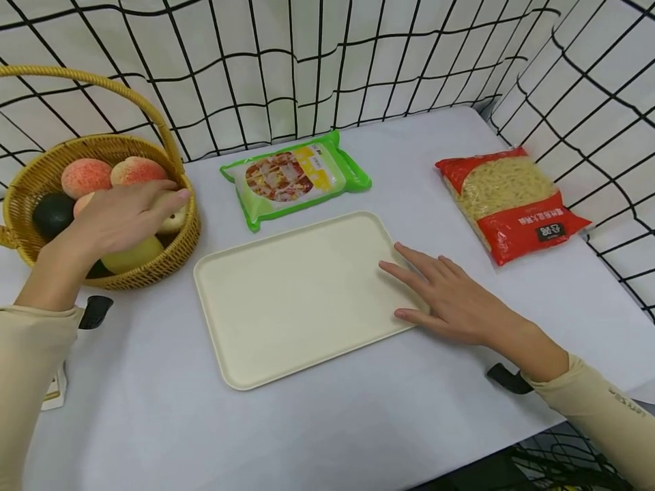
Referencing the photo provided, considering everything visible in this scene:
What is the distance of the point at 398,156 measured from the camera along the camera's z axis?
2.029 feet

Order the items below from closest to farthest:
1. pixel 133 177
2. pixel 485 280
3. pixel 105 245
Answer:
pixel 105 245 < pixel 133 177 < pixel 485 280

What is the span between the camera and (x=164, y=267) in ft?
1.462

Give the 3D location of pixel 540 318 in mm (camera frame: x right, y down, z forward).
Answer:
(309, 118, 492)

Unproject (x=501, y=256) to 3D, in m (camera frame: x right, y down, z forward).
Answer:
(0.266, 0.019, 0.518)

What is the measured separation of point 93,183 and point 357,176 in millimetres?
396

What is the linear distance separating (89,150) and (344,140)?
422 mm

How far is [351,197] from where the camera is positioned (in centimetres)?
57.2

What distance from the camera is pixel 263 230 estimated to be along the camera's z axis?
52.8cm

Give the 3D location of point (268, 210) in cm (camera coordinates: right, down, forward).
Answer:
(-9.3, -6.2, 52.1)

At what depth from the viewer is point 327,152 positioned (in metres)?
0.571

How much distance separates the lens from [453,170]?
0.576 metres

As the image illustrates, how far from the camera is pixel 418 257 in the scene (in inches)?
19.05

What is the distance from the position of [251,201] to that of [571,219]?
50.7cm

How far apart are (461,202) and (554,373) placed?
0.309 meters

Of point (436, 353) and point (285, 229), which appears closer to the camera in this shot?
point (436, 353)

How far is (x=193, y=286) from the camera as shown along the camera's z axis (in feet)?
1.525

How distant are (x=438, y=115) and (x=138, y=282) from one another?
0.633 metres

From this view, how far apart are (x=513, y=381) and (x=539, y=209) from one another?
29.7 cm

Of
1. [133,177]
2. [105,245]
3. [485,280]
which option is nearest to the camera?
[105,245]

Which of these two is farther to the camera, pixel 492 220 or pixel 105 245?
pixel 492 220

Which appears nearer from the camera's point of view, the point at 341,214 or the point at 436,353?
the point at 436,353

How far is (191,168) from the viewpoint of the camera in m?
0.560
